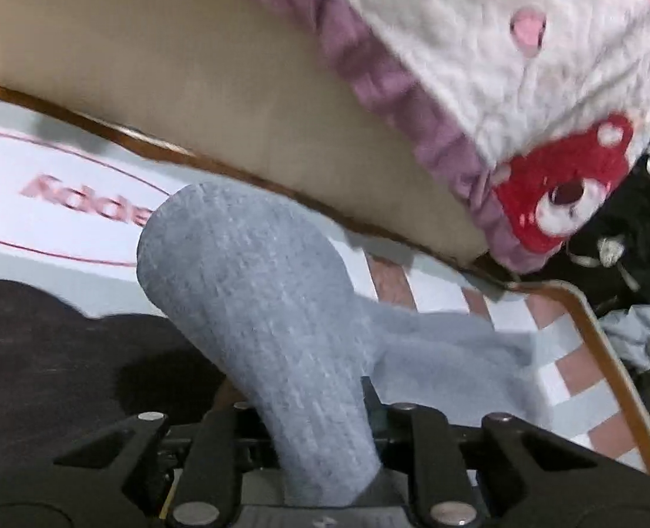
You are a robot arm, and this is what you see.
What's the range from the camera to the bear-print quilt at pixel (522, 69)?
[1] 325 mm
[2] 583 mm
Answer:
[1] 325 mm
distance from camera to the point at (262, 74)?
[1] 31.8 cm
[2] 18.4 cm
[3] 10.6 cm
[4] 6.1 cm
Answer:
[1] 31.8 cm
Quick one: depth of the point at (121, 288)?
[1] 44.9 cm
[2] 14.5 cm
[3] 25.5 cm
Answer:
[3] 25.5 cm
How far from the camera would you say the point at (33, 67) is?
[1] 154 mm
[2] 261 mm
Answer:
[2] 261 mm
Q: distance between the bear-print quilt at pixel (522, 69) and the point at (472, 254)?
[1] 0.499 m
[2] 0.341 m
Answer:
[2] 0.341 m
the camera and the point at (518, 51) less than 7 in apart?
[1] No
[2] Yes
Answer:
[1] No
